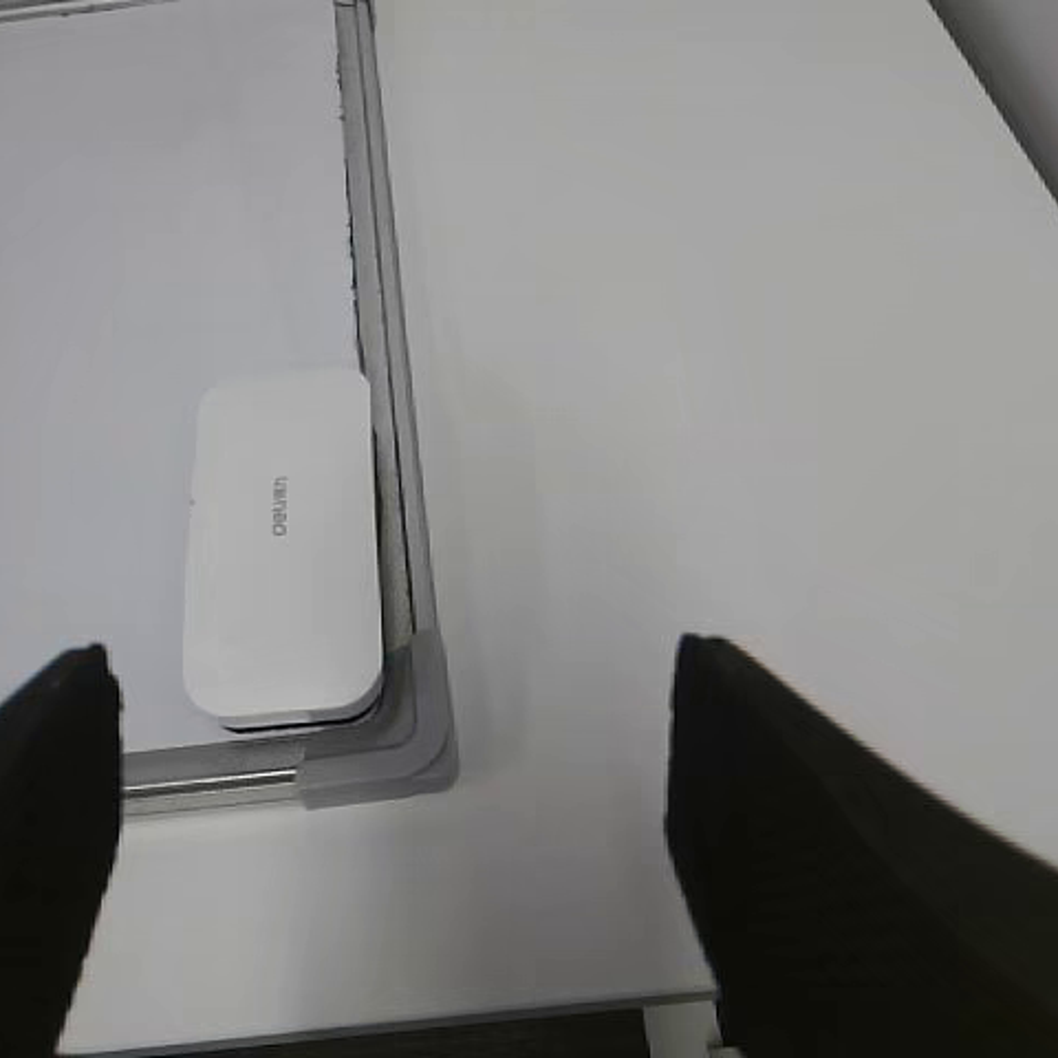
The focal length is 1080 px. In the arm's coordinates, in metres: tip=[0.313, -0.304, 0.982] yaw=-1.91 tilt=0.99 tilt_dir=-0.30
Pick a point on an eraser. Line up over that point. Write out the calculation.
Eraser: at (281, 549)
Going straight down, the gripper lands at: (431, 987)
Error right in the image ~ -0.042 m
Error up in the image ~ 0.124 m
Image right, in the arm's axes = (cos(yaw), sin(yaw)) = (cos(-1.91), sin(-1.91)) = (-0.333, -0.943)
Image up, in the arm's axes = (-sin(yaw), cos(yaw)) = (0.943, -0.333)
Move = error right * image right + error up * image up = -0.042 * (-0.333, -0.943) + 0.124 * (0.943, -0.333) = (0.131, -0.002) m
Goal = tip + move = (0.313, -0.304) + (0.131, -0.002) = (0.444, -0.306) m
Length of the move = sqrt(0.131**2 + (-0.002)**2) = 0.131 m
Lined up already (within 0.02 m)? 0.131 >= 0.02, so no
